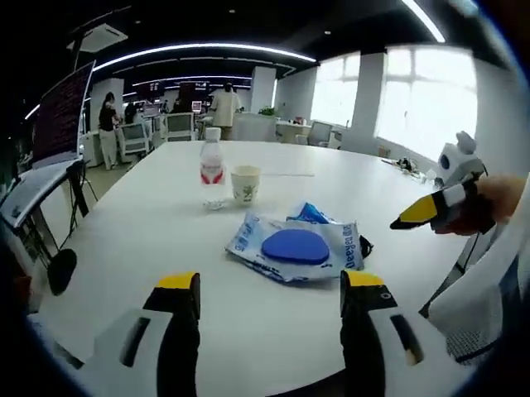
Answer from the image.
Report x, y, z in millimeters for the cup, relative to the camera, with axes x right, y down, z forward.
-63, -4, 391
Determine the vector, in millimeters, from the camera's origin to the bottle, with components along x right, y down, z forward.
-116, -63, 332
